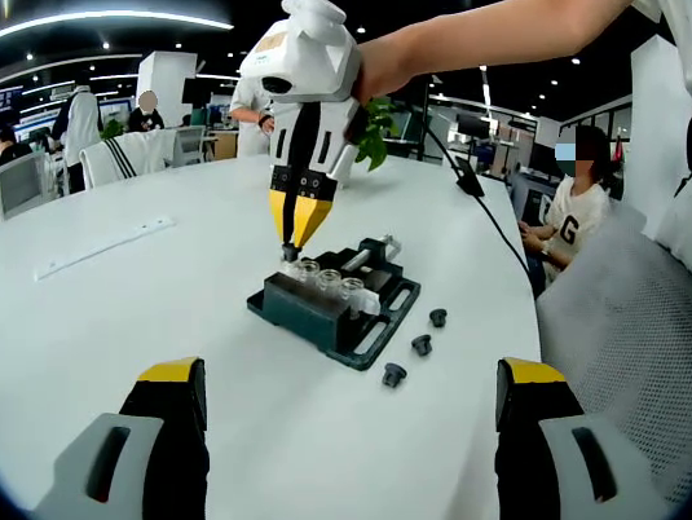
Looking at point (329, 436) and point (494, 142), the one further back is point (494, 142).
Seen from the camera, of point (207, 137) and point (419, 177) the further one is point (207, 137).
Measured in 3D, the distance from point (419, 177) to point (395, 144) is 908 mm.
